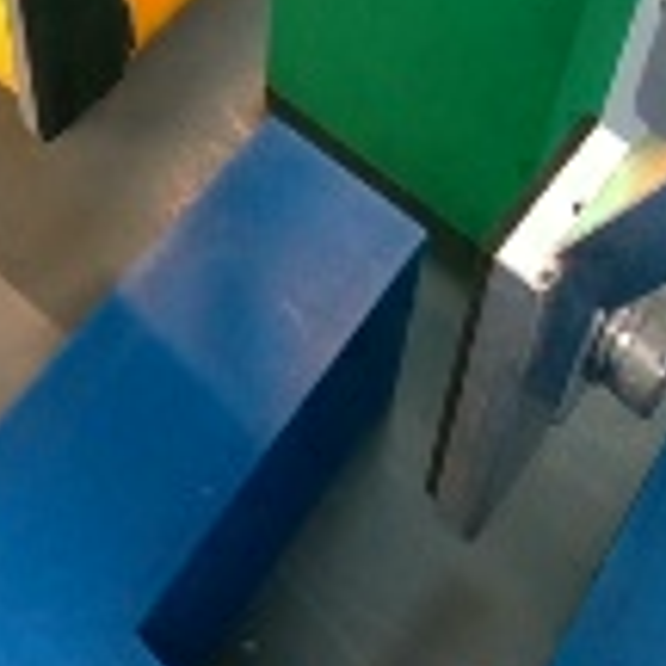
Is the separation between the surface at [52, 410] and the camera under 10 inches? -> Yes.
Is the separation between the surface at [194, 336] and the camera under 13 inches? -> Yes.
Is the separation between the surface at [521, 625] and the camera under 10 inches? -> Yes.
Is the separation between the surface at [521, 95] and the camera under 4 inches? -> No.
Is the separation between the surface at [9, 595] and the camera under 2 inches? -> No.
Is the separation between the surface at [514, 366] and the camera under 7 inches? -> Yes.
